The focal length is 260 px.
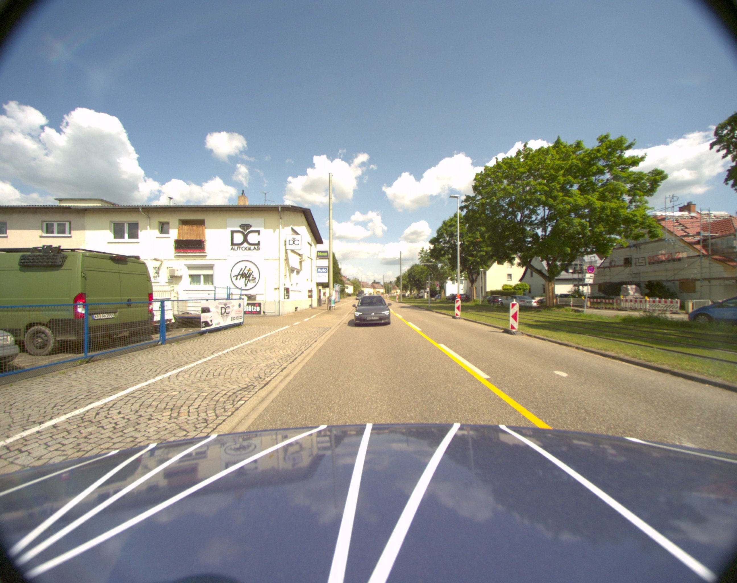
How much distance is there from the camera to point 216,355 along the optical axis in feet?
23.0

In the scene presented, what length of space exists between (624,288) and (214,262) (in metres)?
36.6

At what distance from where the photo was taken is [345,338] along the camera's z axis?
32.6 feet

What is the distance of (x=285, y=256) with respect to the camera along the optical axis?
1755 cm

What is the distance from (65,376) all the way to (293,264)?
1482 cm

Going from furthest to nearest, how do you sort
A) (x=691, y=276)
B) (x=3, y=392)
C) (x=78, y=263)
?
(x=691, y=276) > (x=78, y=263) > (x=3, y=392)

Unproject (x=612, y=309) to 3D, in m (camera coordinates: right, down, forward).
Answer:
(23.34, 1.48, 24.89)

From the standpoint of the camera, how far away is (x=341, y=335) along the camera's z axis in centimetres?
1064

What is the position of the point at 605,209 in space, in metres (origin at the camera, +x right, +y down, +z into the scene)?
(15.19, -5.48, 16.71)

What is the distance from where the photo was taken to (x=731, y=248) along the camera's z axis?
20981mm

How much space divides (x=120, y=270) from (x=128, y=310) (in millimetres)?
1555

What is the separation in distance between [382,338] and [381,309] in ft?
11.0

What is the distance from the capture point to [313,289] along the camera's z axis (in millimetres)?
26056

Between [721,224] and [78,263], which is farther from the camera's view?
[721,224]

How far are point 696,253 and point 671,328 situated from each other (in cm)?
2007

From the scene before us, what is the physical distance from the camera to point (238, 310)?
11.5 m

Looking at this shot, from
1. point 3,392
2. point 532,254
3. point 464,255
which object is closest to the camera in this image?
point 3,392

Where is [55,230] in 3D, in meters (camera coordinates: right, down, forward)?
(-23.34, -4.71, 19.20)

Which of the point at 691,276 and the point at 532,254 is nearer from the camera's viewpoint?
the point at 532,254

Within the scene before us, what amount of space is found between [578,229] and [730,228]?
1875 centimetres

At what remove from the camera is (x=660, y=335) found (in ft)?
33.9

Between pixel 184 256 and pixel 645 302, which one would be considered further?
pixel 645 302

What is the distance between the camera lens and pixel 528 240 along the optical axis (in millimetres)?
25157
